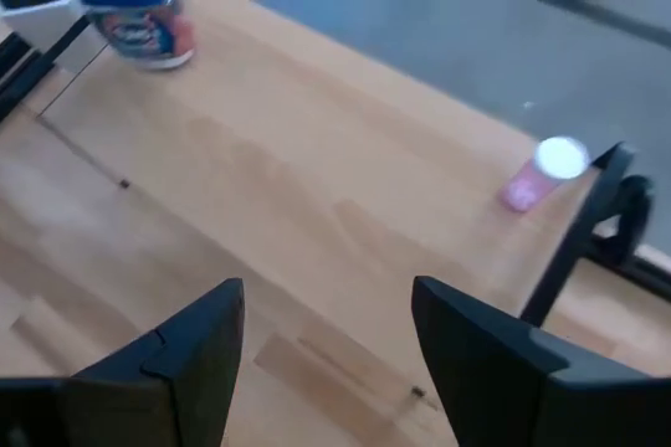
Q: Next target the pink bottle: what gripper-frame move gets the fingertips there? In mm, please. Reply in plain English.
A: It's 134 millimeters to the right, 9 millimeters up and 125 millimeters forward.
